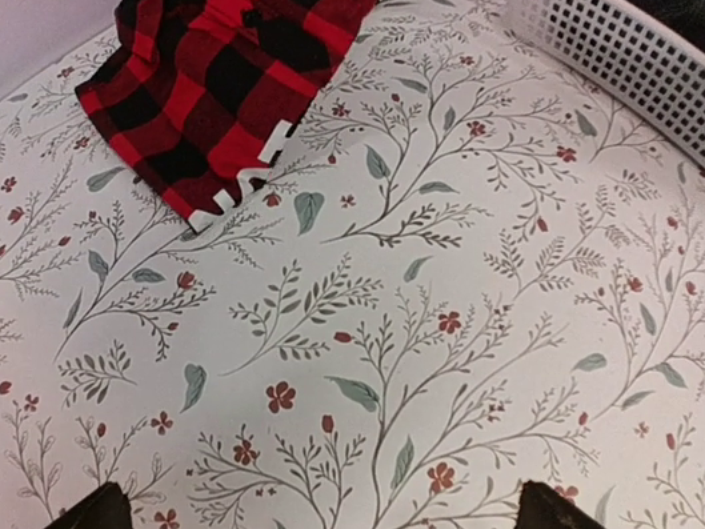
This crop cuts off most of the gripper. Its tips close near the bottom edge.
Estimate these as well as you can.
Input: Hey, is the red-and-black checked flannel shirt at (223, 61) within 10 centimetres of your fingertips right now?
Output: no
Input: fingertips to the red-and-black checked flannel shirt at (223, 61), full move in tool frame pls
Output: left: 6.4 centimetres, up: 10.2 centimetres and forward: 23.6 centimetres
